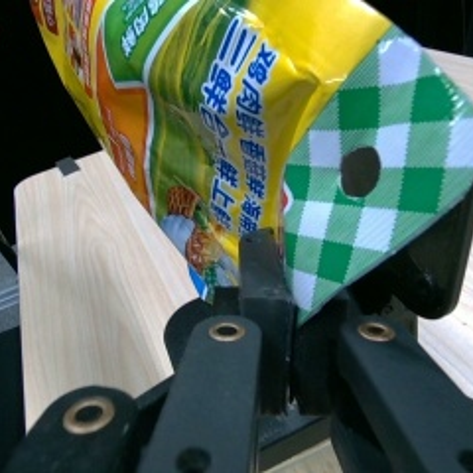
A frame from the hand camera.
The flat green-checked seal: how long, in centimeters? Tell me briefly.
That's around 4.0 centimeters.
